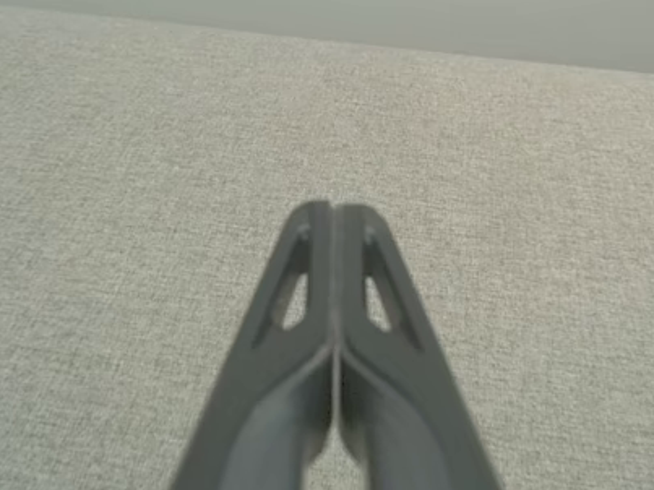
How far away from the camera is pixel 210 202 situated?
32.6 cm

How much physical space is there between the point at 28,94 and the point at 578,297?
0.267 meters

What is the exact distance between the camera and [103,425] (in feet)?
0.818

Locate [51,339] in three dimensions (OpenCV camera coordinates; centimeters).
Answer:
(-9.3, 3.2, 27.1)

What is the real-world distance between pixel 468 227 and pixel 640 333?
0.245 ft

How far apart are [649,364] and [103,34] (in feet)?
1.087

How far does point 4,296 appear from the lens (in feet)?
0.928

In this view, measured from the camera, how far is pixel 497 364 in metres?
0.276

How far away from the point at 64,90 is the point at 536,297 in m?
0.244

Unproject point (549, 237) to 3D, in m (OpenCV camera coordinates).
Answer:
(0.089, -0.003, 0.324)

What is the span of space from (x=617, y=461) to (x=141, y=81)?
27.6 cm

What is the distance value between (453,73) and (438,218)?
135 mm

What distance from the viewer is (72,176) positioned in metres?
0.332

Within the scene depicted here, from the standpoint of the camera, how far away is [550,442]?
0.255 m

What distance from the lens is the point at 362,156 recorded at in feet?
1.170

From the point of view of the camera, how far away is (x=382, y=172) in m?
0.348

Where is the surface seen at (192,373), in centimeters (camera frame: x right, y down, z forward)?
(-4.4, 4.2, 26.5)

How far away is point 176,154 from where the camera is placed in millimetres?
347
